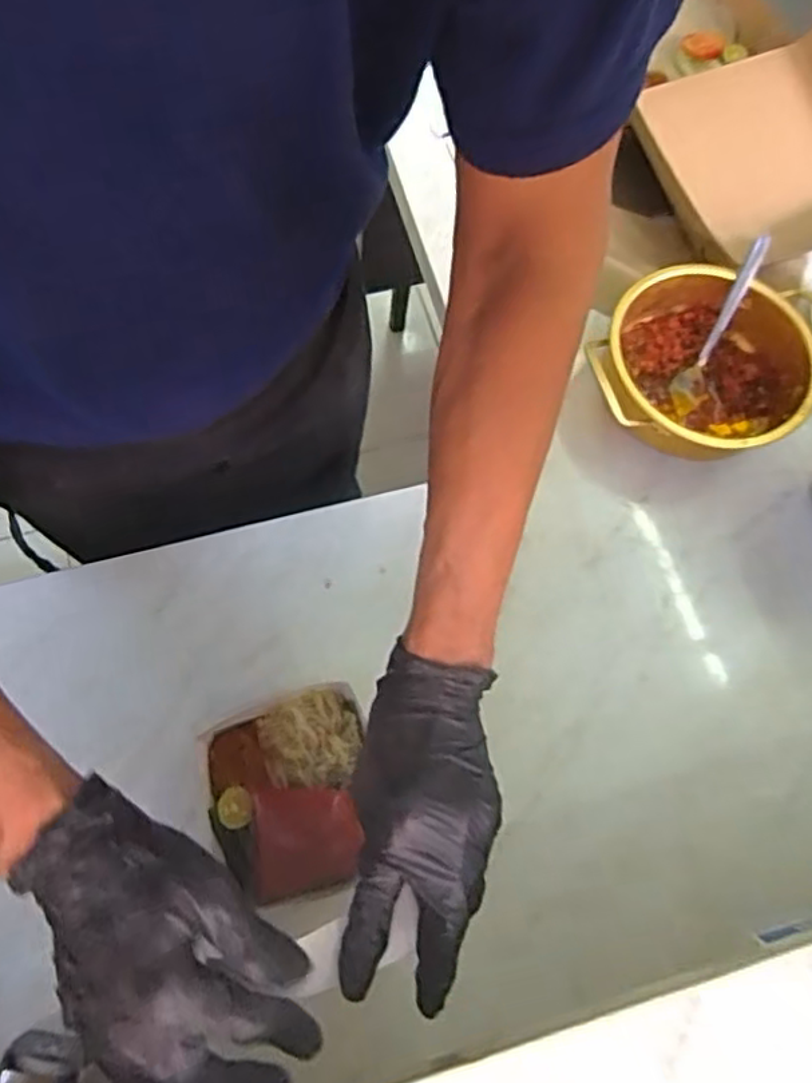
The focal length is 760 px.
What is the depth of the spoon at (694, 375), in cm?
68.1
